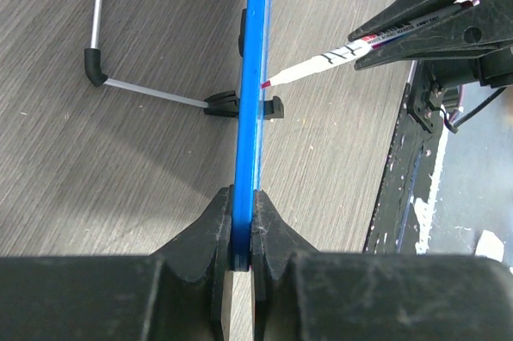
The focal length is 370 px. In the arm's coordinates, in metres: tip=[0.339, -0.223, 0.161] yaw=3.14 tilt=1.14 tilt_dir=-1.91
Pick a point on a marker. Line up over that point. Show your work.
Marker: pixel (359, 47)
Going straight down, the gripper lands at: (121, 203)
Error right in the image ≈ 0.093 m
Error up in the image ≈ 0.092 m
Image right, in the arm's axes = (cos(yaw), sin(yaw)) = (cos(3.14), sin(3.14)) = (-1.000, 0.002)
Image up, in the arm's axes = (-sin(yaw), cos(yaw)) = (-0.002, -1.000)
Move = error right × image right + error up × image up = 0.093 × (-1.000, 0.002) + 0.092 × (-0.002, -1.000) = (-0.093, -0.092) m
Goal = tip + move = (0.339, -0.223) + (-0.093, -0.092) = (0.246, -0.315) m
Length of the move = √((-0.093)² + (-0.092)²) = 0.131 m
Lined up to begin with (within 0.02 m)? 0.131 ≥ 0.02, so no
